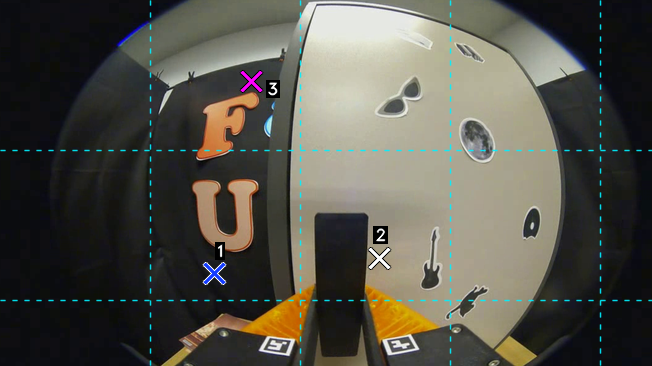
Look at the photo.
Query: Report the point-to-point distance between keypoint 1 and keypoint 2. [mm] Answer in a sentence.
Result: I get 791 millimetres.
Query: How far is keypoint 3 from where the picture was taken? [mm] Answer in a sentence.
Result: The depth is 727 millimetres.
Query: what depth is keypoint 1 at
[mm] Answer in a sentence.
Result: That's 647 millimetres.
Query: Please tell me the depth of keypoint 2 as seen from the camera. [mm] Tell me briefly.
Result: Roughly 138 millimetres.
